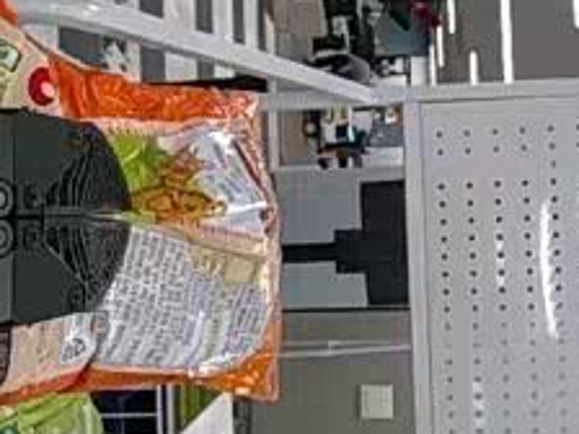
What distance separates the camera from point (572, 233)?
50.6 centimetres

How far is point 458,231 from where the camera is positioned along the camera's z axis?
1.711 ft

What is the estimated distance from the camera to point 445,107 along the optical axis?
526mm

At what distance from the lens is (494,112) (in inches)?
20.43

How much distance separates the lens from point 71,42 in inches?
86.26

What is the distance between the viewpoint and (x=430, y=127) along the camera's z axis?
528 mm

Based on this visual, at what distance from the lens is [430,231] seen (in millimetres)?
526

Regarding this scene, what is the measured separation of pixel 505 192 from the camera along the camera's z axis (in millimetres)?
515
